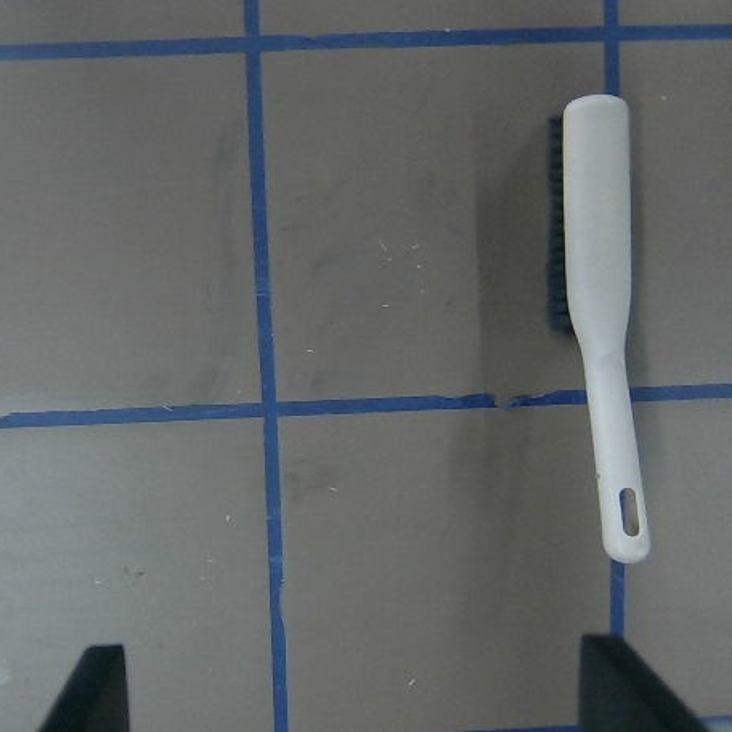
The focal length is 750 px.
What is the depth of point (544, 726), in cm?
52.3
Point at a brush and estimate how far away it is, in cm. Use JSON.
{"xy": [589, 177], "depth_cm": 44.2}
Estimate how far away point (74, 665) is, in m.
0.511
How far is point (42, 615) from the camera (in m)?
0.508
